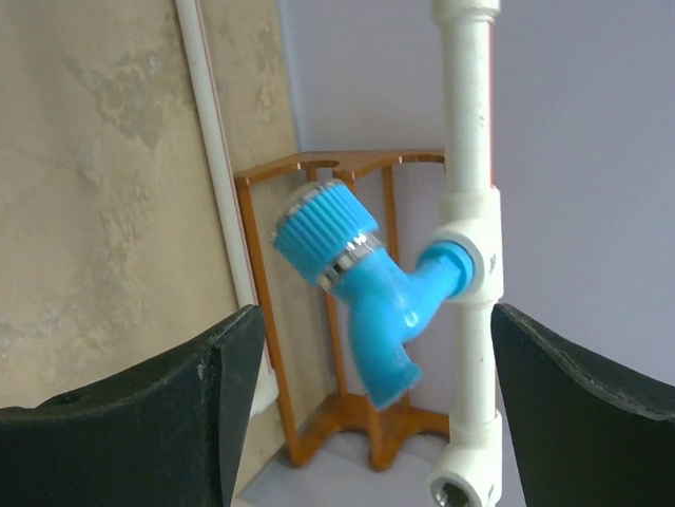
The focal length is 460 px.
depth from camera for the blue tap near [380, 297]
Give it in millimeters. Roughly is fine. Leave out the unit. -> 163
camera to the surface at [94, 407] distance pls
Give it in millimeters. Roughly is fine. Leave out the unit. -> 68
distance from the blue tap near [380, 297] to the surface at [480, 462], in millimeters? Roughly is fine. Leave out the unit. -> 164
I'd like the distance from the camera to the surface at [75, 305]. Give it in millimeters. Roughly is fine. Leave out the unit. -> 456
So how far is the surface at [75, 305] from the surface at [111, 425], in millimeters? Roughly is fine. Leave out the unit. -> 446
